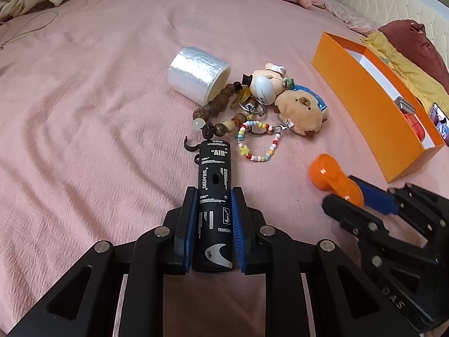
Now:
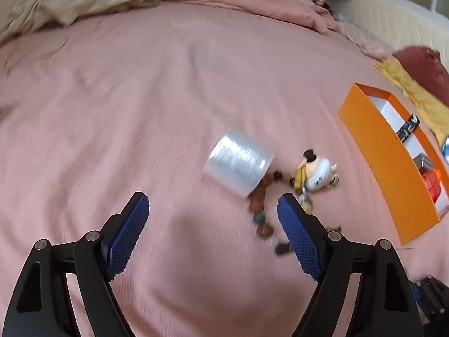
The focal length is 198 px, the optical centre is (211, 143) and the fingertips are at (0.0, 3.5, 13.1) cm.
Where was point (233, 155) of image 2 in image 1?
[190, 64]
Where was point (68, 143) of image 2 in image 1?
[54, 78]
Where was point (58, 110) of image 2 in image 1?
[47, 60]
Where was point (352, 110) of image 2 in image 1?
[323, 56]
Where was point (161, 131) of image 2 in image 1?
[136, 62]
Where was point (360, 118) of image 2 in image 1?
[332, 63]
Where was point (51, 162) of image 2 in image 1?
[38, 93]
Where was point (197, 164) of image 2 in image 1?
[164, 82]
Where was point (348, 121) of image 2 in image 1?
[320, 67]
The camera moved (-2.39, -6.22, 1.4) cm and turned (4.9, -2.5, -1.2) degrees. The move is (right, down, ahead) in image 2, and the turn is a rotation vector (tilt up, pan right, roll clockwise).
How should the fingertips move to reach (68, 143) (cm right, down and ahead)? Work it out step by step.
Match in image 1: (54, 78)
Lens distortion: too large to triangulate
Depth: about 16.1 cm
Right of the camera: about -14.3 cm
Down from the camera: about 0.0 cm
From the fingertips = (right, down, depth) - fingertips = (-14.3, 0.0, 16.1) - (0.0, 3.5, 13.1) = (-14.3, -3.5, 3.0) cm
Between the fingers? no
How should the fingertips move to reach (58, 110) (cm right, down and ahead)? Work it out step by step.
Match in image 1: (47, 60)
Lens distortion: too large to triangulate
Depth: about 19.1 cm
Right of the camera: about -19.2 cm
Down from the camera: about -4.1 cm
From the fingertips = (right, down, depth) - fingertips = (-19.2, -4.1, 19.1) - (0.0, 3.5, 13.1) = (-19.2, -7.6, 6.0) cm
Between the fingers? no
